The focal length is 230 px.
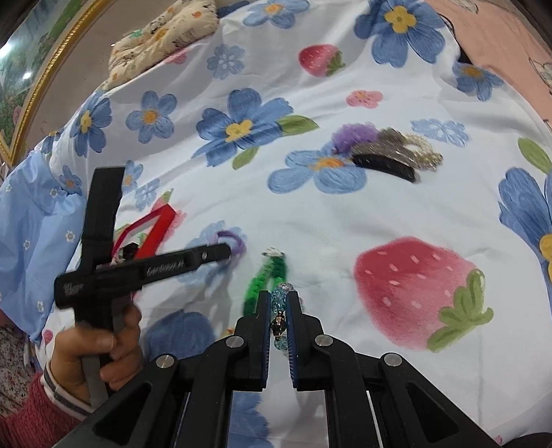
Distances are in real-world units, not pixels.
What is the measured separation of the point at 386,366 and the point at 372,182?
218 millimetres

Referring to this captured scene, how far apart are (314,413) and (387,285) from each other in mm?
110

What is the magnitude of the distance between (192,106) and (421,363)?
0.704 metres

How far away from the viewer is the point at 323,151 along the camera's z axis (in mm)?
348

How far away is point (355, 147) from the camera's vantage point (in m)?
0.278

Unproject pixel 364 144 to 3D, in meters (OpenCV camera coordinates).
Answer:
(0.116, -0.106, 0.272)

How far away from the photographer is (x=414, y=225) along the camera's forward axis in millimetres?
187

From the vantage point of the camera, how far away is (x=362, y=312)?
0.499 ft

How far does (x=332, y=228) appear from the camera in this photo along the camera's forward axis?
9.01 inches

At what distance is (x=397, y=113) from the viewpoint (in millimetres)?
357

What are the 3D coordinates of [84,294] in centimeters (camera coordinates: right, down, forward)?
(-13.4, 4.6, 11.0)

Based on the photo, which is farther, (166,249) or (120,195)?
(166,249)

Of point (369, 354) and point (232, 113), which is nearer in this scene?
point (369, 354)

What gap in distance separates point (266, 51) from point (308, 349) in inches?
25.37

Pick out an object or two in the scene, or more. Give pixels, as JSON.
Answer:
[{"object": "patterned pillow", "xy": [167, 27]}]

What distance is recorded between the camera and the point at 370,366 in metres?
0.066

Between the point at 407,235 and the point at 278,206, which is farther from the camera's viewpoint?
the point at 278,206

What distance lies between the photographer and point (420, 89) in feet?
1.167
